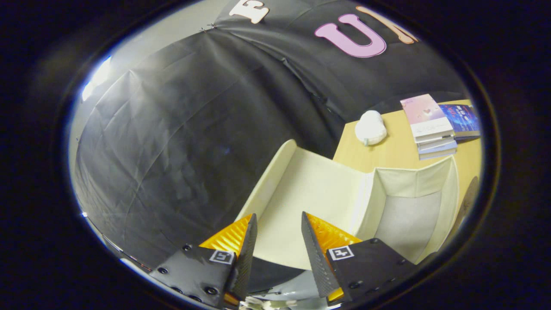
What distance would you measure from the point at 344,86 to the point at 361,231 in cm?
79.6

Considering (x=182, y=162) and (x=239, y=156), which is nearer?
(x=182, y=162)

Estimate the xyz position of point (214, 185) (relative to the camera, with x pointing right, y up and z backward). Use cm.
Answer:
(-25.5, -11.1, -50.3)

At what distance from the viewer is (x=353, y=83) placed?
1.912ft

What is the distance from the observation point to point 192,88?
43.5cm

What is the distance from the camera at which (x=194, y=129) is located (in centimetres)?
45.7

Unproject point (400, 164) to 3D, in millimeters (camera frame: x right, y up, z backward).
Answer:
(409, -15, -350)

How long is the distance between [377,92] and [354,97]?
0.525ft

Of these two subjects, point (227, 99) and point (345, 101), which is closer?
point (227, 99)

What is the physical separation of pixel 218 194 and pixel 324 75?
87.2 cm

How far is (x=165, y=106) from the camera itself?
0.380m

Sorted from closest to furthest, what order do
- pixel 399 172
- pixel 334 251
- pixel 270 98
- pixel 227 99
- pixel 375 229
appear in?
pixel 334 251 → pixel 399 172 → pixel 375 229 → pixel 227 99 → pixel 270 98

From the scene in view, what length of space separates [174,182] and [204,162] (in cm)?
15.6

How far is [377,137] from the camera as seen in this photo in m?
0.438

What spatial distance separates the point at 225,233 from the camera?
0.308 feet

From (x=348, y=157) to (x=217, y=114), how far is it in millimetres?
612

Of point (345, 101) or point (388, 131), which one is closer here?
point (388, 131)

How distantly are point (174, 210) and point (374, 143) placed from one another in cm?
86.1

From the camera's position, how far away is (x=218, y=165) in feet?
1.675

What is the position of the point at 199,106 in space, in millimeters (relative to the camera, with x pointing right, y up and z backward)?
(-320, 250, -462)

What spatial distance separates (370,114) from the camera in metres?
0.480

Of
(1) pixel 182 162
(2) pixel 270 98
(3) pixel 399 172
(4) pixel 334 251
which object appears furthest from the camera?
(2) pixel 270 98

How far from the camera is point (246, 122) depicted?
0.566 m
